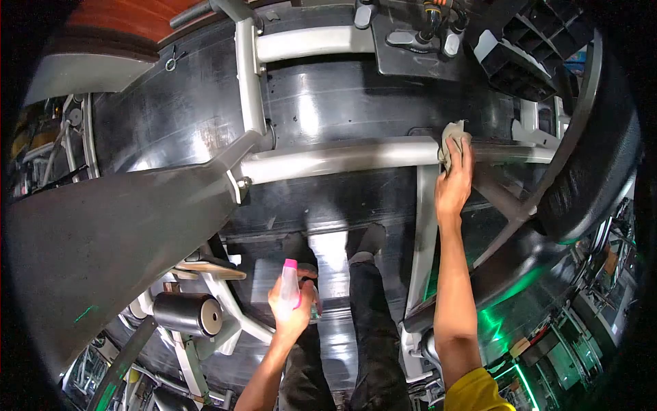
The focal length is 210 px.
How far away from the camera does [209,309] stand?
425 millimetres

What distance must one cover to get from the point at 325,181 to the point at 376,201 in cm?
21.4

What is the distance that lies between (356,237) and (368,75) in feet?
2.09

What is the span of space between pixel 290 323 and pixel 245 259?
69.5cm

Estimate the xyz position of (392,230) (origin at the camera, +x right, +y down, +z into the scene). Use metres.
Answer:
(0.268, 0.084, 0.844)

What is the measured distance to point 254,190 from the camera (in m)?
0.77

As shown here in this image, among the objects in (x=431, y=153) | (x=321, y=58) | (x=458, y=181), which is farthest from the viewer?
(x=321, y=58)

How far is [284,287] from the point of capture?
273mm

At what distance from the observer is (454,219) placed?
1.128 ft

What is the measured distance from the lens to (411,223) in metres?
0.82

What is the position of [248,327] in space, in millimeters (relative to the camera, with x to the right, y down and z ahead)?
(-452, 667, 1002)

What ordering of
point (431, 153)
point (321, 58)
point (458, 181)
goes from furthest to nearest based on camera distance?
point (321, 58)
point (431, 153)
point (458, 181)

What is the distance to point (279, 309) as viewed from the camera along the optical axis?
0.27 metres

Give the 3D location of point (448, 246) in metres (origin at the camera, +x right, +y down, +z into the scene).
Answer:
(0.216, 0.065, 0.328)

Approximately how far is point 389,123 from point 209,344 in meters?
1.14

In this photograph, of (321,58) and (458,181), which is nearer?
(458,181)

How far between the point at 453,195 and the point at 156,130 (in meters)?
1.08

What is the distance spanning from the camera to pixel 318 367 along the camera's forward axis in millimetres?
497

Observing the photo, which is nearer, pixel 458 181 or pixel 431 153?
pixel 458 181

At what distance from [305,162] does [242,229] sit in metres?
0.58

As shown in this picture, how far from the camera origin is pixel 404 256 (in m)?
0.90

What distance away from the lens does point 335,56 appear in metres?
0.59
